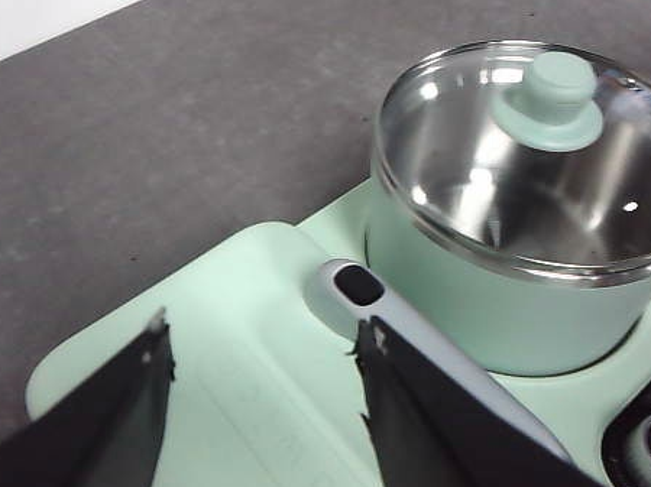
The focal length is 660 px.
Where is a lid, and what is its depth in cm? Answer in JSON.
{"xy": [473, 123], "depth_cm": 35.4}
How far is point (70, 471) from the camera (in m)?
0.07
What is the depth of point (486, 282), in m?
0.29
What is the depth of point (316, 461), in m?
0.28
